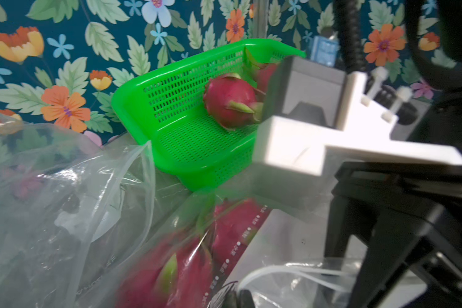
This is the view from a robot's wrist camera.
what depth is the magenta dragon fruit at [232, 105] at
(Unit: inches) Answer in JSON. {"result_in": 14.9}
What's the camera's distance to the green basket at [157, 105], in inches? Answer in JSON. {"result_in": 16.7}
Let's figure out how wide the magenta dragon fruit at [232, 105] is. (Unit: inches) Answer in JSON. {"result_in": 3.9}
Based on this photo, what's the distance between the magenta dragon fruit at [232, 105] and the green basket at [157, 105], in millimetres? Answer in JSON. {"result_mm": 162}
